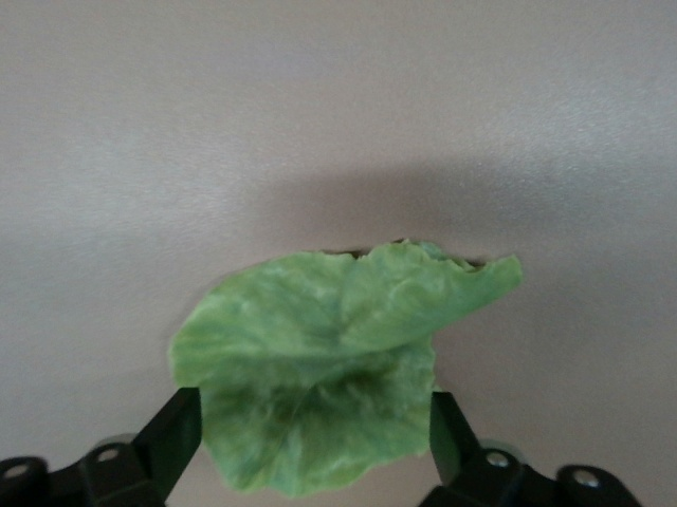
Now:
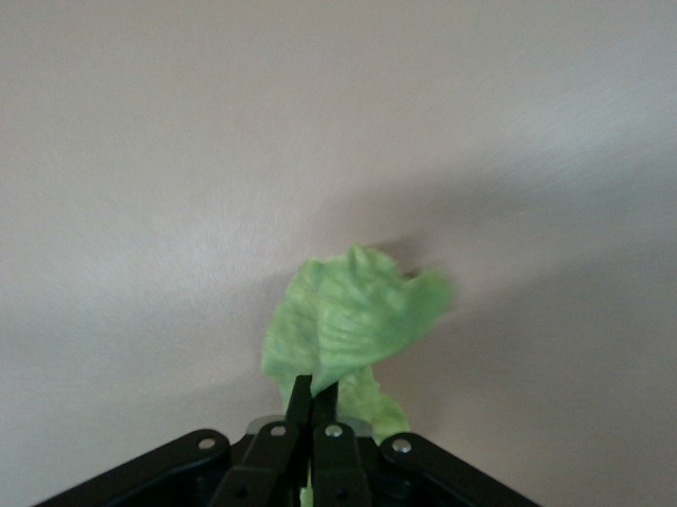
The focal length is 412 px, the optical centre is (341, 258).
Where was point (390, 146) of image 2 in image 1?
[485, 54]
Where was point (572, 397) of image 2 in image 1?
[625, 374]
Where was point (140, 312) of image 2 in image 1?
[143, 209]
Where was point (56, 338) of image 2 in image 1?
[28, 228]
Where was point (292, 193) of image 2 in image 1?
[358, 91]
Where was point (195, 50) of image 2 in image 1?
out of view
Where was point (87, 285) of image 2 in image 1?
[77, 166]
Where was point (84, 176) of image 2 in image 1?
[88, 20]
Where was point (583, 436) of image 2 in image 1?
[627, 416]
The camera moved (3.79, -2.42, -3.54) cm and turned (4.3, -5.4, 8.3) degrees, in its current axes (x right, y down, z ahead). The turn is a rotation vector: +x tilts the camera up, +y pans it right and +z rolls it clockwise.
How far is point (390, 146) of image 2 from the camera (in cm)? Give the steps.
Same point in image 1: (485, 54)
Lens distortion: small
With the camera's turn undone = (485, 54) rotated by (-4.3, 5.4, -8.3) degrees = (495, 64)
Parallax in x = 495 - 390 = 105 px
Pixels from centre = 495 - 341 = 154 px
Depth = (focal length * move right - pixels from centre * move ahead) / parallax = (412 * 3.79 - 154 * (-3.54)) / 105 = (1561.48 - (-545.16)) / 105 = 2106.64 / 105 = 20.1 cm
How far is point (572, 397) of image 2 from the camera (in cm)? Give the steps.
Same point in image 1: (625, 374)
Lens distortion: small
With the camera's turn undone = (625, 374) rotated by (-4.3, 5.4, -8.3) degrees = (712, 369)
Parallax in x = 712 - 572 = 140 px
Pixels from centre = 712 - 341 = 371 px
Depth = (focal length * move right - pixels from centre * move ahead) / parallax = (412 * 3.79 - 371 * (-3.54)) / 140 = (1561.48 - (-1313.34)) / 140 = 2874.82 / 140 = 20.5 cm
